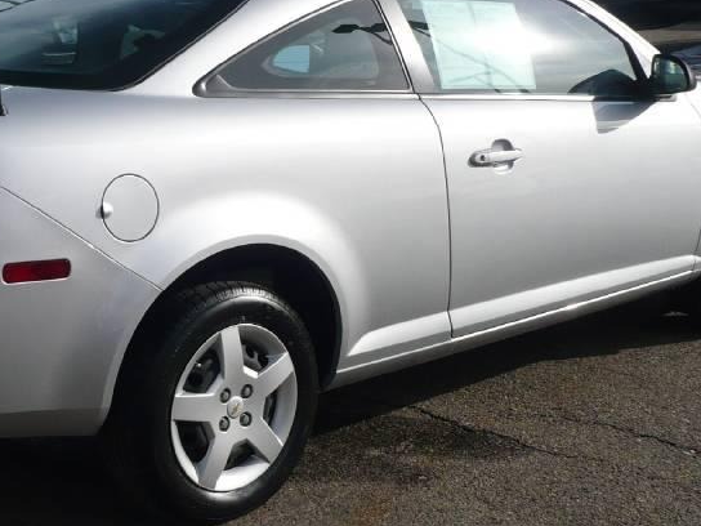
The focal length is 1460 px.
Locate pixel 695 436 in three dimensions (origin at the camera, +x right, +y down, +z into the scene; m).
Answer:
(1.05, 0.53, 4.58)

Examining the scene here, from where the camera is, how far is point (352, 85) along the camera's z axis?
14.0ft

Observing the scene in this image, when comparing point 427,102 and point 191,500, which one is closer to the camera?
point 191,500

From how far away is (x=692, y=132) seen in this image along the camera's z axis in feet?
17.6

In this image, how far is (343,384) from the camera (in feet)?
13.9

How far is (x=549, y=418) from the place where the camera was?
4761 mm

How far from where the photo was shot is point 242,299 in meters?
3.77

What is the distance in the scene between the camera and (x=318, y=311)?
13.7 feet

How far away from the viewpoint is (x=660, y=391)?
5.05 metres

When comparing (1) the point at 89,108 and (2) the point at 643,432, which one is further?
(2) the point at 643,432

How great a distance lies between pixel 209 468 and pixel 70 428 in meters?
0.41

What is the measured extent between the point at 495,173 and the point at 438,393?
895 millimetres

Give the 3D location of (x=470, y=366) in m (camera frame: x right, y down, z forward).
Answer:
(0.43, 0.37, 5.37)

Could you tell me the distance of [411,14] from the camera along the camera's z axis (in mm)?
4558

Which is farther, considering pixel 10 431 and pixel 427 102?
pixel 427 102

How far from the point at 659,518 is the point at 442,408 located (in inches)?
43.1

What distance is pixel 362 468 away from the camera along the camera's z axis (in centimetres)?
430

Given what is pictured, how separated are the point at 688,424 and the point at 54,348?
7.11 ft

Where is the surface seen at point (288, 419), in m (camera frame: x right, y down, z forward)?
(-0.17, 0.43, 3.99)

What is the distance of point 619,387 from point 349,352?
1.29m

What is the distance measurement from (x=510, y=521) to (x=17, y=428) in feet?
4.30
